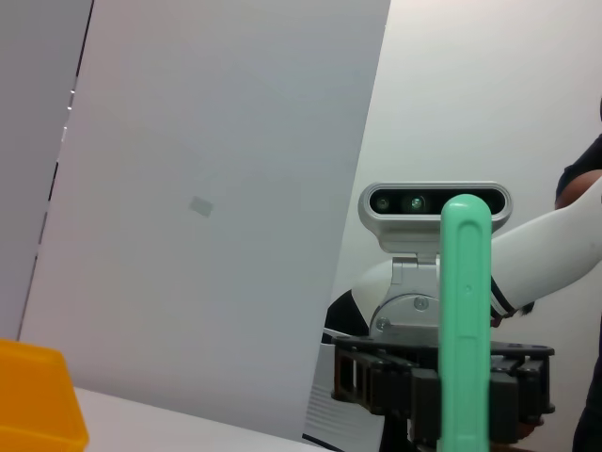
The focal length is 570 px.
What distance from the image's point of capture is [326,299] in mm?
801

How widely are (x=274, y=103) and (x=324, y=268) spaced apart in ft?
0.794

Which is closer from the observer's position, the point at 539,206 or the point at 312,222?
the point at 312,222

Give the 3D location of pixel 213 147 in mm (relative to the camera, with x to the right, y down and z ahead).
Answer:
(-113, -113, 795)

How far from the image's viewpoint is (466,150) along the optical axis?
205.0 centimetres

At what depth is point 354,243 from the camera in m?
2.068

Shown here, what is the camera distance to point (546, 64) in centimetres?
205.8

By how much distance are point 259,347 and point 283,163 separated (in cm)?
25.8

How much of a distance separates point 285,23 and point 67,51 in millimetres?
293

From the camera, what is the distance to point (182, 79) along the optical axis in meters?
0.794

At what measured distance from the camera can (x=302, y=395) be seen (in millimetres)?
796

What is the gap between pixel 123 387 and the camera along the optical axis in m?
0.782

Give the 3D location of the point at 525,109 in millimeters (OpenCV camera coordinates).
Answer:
(818, -424, 2053)

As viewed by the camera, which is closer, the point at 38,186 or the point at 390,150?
the point at 38,186

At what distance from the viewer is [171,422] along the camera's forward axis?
0.677 metres

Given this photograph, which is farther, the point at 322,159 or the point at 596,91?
the point at 596,91

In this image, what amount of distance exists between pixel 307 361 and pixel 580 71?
177.7 centimetres

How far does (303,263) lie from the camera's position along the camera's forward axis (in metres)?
0.800

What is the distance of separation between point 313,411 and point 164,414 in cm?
101.3

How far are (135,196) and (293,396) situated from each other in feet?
1.155

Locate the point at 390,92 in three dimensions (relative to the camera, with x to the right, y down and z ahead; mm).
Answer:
(343, -487, 2055)
